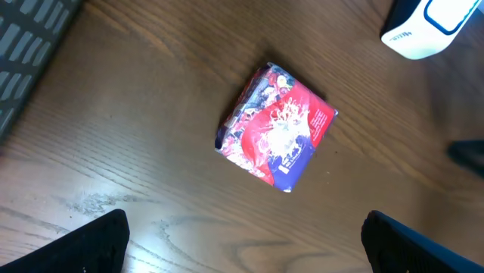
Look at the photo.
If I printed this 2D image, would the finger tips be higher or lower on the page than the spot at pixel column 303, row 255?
higher

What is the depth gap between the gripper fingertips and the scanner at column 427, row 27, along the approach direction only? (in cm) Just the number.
32

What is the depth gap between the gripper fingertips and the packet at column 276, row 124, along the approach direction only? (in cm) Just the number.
21

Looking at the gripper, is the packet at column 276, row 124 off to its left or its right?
right

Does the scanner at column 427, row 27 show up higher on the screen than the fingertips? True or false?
true

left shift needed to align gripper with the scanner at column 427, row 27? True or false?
false

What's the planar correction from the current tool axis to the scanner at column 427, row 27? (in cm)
right by 27, then up by 6

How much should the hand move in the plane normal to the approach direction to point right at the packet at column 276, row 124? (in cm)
right by 4, then down by 5

